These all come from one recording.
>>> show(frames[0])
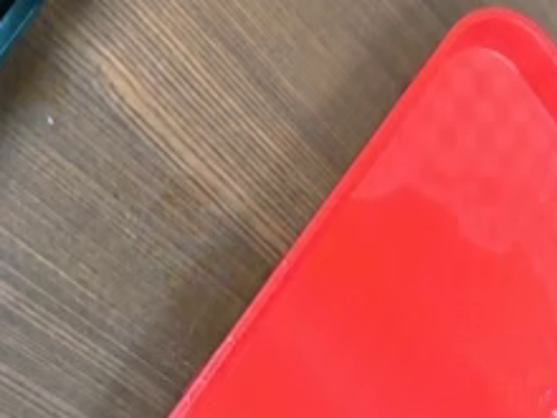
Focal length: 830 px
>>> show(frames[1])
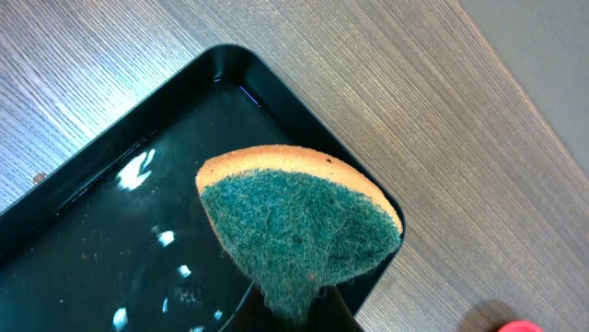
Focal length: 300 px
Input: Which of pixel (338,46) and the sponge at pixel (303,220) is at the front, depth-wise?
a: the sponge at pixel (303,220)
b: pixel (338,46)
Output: a
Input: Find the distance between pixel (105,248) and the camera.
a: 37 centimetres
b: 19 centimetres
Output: b
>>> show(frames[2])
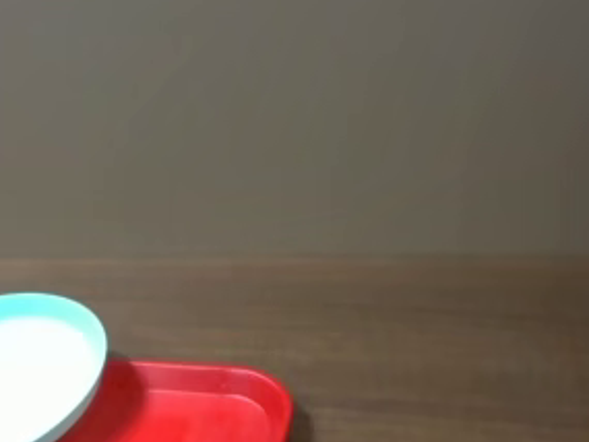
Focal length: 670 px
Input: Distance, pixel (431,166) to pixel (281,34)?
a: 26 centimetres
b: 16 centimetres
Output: b
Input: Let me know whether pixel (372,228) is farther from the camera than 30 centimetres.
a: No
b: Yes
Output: b
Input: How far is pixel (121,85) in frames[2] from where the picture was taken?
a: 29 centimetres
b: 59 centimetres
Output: b
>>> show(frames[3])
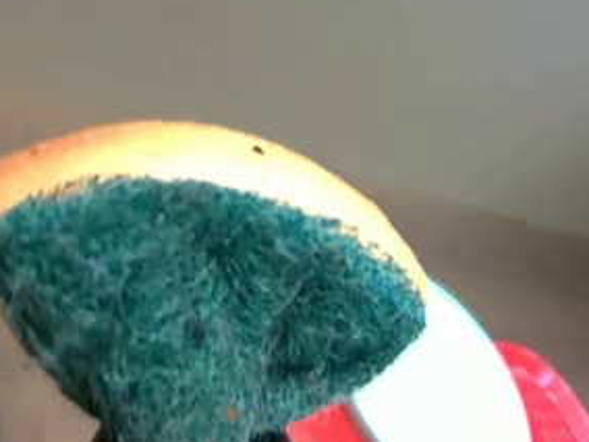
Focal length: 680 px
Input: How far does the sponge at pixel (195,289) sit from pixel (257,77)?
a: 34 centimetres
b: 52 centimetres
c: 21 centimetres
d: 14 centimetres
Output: b
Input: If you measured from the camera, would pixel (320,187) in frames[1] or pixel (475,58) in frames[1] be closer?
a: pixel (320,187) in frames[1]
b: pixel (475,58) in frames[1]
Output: a
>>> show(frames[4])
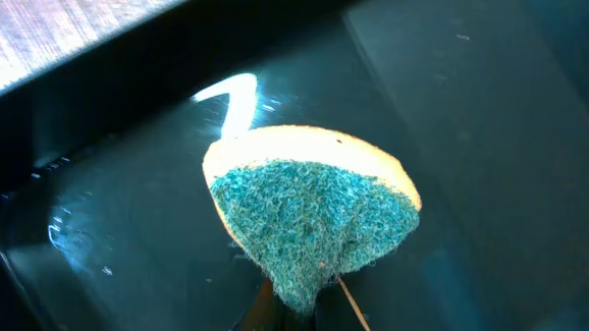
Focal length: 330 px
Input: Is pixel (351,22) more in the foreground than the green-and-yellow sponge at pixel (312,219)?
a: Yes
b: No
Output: b
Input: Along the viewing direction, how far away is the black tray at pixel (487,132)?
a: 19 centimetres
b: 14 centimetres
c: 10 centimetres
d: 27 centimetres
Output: b
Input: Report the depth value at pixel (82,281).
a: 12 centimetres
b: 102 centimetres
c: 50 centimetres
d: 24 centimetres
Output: a
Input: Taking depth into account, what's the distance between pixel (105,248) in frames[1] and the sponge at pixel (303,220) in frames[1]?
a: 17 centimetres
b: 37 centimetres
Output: a
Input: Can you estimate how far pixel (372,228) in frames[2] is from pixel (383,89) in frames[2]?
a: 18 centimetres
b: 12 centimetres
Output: b
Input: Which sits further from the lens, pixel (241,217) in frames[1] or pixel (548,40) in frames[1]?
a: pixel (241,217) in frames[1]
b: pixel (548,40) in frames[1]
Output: b
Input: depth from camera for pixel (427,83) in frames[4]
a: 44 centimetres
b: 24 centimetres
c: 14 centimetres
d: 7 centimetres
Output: c
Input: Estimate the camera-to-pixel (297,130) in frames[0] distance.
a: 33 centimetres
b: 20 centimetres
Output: a
